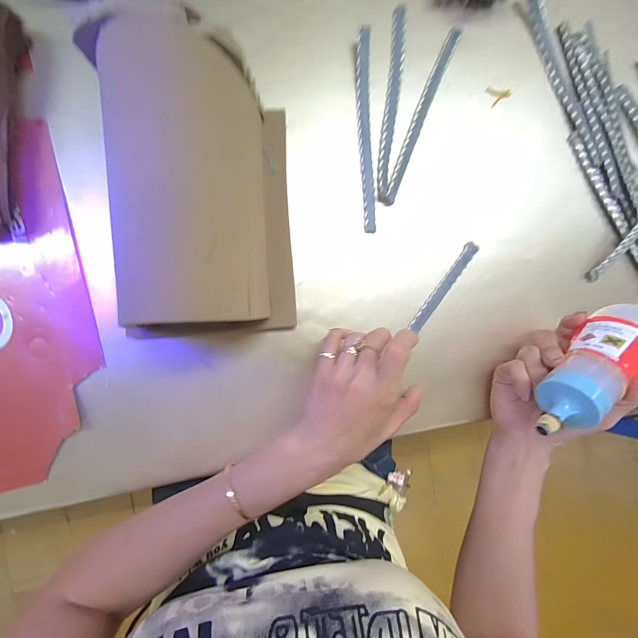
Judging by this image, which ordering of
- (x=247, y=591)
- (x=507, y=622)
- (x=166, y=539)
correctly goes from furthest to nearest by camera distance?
1. (x=507, y=622)
2. (x=166, y=539)
3. (x=247, y=591)

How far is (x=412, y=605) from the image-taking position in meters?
0.187

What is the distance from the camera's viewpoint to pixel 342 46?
33.4 centimetres

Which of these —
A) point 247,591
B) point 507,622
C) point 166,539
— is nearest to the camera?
point 247,591

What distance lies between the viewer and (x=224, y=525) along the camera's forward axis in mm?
243

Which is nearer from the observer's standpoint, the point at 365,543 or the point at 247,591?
the point at 247,591

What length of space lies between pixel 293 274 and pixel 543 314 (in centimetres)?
27.1

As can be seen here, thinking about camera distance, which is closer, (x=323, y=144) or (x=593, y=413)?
(x=593, y=413)

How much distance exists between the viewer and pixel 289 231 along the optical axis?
0.319 m

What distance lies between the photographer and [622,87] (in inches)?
13.96

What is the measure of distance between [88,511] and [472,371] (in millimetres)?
1225

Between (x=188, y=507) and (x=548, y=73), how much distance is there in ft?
1.793

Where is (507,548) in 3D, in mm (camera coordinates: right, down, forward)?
(185, 226, 306)

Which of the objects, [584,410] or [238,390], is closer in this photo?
[584,410]

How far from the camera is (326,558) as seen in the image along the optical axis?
26.8 centimetres

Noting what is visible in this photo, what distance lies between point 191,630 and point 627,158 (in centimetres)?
55.0

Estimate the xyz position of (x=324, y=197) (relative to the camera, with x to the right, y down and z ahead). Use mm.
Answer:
(5, -123, 328)

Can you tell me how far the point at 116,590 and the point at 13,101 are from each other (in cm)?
40.6

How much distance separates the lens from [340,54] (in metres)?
0.333

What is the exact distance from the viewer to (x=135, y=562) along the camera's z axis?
22.8cm

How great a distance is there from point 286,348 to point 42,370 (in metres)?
0.228

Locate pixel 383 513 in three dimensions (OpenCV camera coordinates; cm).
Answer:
(7.4, 22.6, 36.0)

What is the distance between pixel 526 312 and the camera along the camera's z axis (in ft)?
1.135
